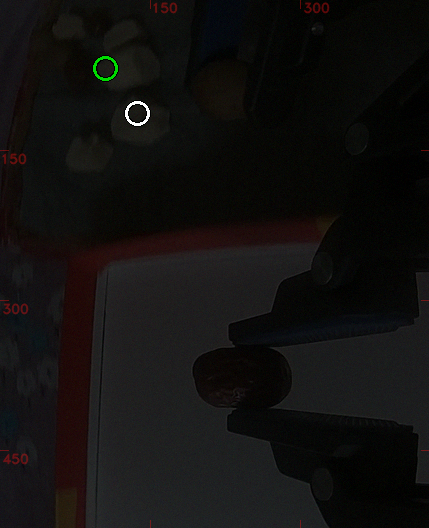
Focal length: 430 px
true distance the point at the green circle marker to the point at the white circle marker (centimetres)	5
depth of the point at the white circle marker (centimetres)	22
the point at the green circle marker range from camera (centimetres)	24
